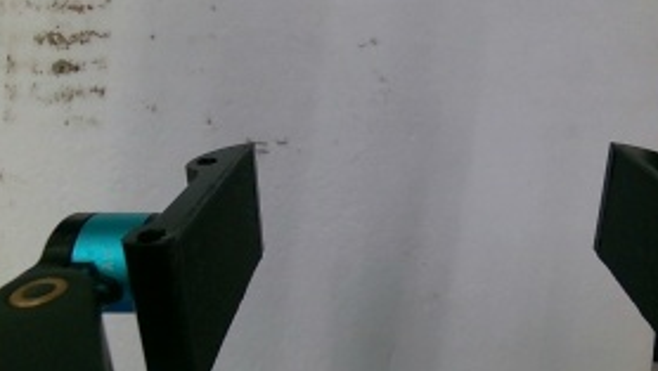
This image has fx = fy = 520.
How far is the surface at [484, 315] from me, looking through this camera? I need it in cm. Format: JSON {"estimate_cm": 19.9}
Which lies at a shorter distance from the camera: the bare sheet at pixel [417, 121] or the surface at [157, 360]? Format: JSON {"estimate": "surface at [157, 360]"}
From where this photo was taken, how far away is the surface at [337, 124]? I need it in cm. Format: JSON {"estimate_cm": 20.1}
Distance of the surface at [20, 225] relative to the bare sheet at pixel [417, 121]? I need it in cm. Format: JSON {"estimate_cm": 16.1}
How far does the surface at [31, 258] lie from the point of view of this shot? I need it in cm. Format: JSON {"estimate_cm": 21.5}
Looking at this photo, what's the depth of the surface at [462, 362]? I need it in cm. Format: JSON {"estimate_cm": 20.1}
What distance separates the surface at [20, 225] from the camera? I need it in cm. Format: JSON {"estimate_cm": 21.5}
